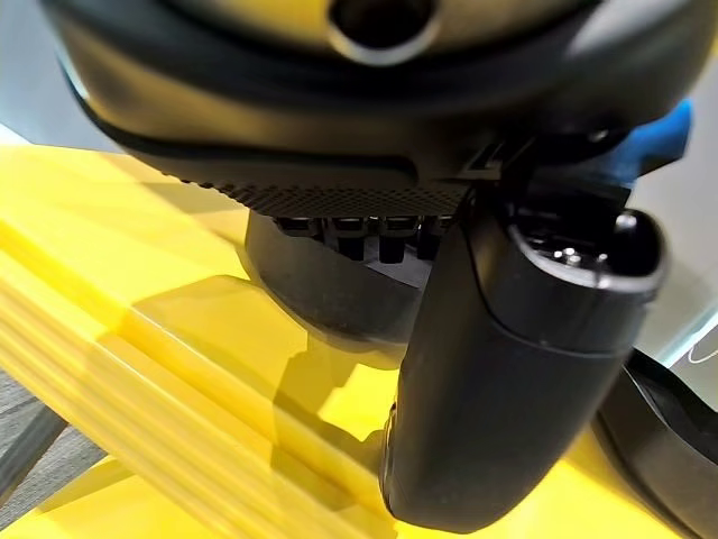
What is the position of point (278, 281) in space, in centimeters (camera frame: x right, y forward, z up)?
(-4.6, 16.1, 0.1)

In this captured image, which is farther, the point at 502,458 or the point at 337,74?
the point at 502,458

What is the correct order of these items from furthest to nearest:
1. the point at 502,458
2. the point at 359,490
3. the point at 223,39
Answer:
the point at 359,490
the point at 502,458
the point at 223,39

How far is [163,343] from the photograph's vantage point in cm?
11.1

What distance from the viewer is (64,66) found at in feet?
0.153

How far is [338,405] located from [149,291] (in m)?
0.082

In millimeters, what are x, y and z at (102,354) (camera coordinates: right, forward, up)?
(-89, 111, -23)

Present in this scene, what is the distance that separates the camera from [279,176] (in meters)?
0.060

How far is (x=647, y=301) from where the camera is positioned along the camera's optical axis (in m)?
0.049

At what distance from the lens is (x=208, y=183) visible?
6.4cm

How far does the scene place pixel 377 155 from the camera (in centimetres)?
5.5

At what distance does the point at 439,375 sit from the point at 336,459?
2.11 inches

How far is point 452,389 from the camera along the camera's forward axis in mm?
61

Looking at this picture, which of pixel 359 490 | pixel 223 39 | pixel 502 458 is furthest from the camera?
pixel 359 490

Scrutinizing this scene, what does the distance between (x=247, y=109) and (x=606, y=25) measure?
0.149ft

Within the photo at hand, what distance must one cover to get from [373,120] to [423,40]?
0.012m

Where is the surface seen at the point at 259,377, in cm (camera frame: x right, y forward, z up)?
(-3.8, 11.0, -3.0)

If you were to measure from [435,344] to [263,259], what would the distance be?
127mm

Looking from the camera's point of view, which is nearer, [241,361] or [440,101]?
[440,101]

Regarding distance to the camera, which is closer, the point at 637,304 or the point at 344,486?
the point at 637,304

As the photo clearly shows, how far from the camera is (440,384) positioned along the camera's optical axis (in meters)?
0.062

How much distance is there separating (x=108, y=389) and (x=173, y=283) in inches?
1.72

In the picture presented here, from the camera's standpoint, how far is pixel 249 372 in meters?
0.110
